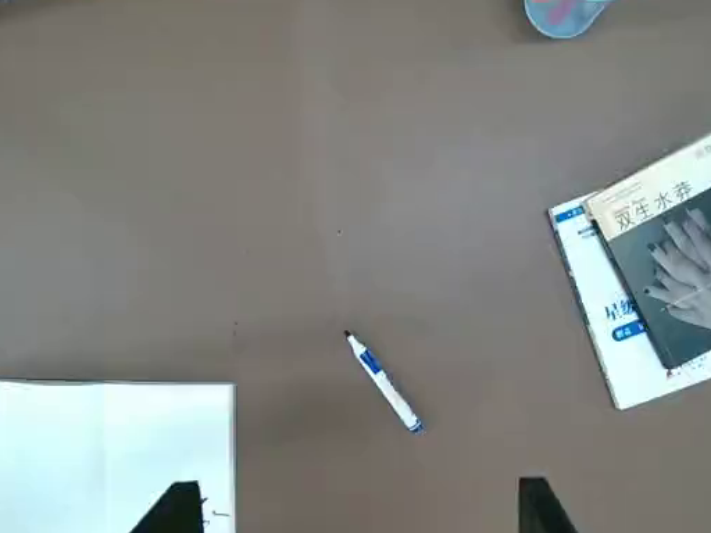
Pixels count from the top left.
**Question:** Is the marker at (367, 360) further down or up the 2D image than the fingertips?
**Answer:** up

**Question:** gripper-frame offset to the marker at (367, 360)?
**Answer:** left 0.023 m; down 0.068 m; forward 0.429 m

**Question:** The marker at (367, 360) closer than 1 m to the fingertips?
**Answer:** yes

